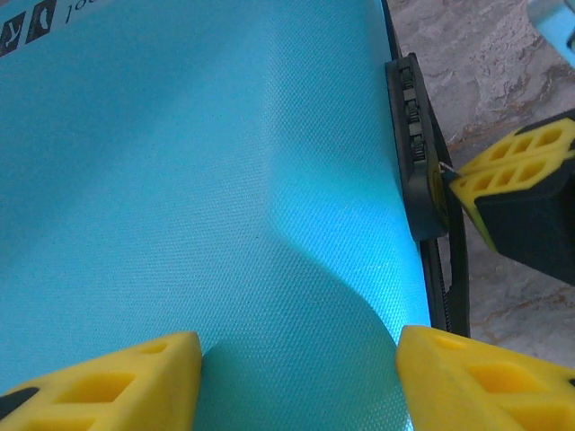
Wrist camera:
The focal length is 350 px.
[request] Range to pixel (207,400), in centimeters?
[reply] 9.6
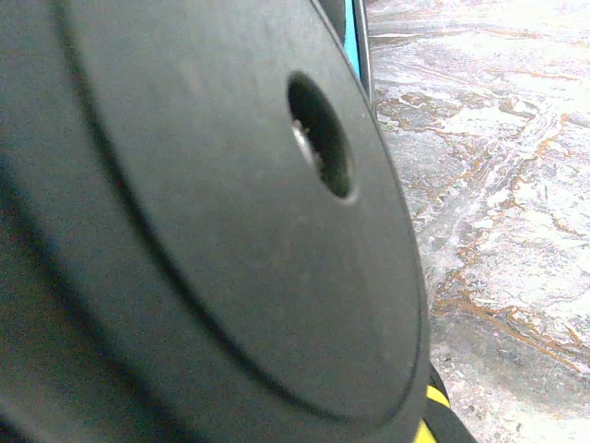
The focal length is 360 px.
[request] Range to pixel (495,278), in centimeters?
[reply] 19.3
